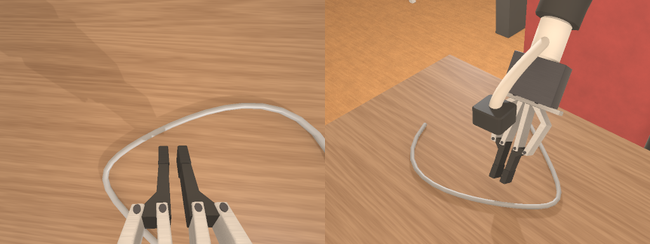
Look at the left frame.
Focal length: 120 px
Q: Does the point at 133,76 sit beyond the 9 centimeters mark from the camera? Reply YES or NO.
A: YES
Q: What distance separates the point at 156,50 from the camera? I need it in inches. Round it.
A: Close to 6 inches.
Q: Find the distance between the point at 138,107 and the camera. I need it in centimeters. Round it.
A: Around 15 centimeters.
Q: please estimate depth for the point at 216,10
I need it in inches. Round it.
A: The point at 216,10 sits about 6 inches away.
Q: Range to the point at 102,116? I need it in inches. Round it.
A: Somewhere near 6 inches.
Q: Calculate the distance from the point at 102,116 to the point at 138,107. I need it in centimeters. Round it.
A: I'd say 5 centimeters.
